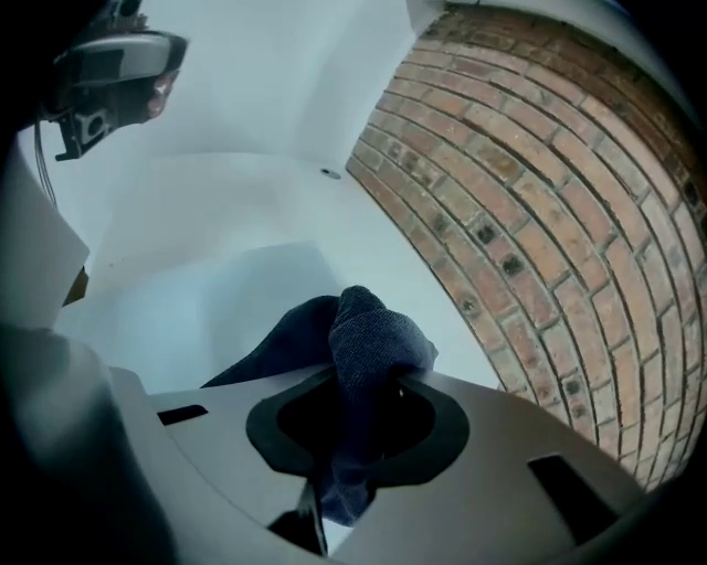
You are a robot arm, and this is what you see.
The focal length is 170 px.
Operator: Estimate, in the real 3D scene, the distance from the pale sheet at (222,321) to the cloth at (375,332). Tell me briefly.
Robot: Straight line: 16.1 cm.
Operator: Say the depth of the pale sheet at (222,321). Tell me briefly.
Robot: 14.5 cm, roughly.
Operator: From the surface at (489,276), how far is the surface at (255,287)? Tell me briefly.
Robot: About 39.4 cm apart.
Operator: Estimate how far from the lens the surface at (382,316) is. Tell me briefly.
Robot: I'd say 9.7 cm.
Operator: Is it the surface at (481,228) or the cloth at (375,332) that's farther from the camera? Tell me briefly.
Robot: The surface at (481,228), it's more distant.
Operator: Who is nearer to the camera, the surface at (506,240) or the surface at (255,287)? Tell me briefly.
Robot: The surface at (255,287) is closest.
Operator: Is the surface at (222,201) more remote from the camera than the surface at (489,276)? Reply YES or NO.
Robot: NO
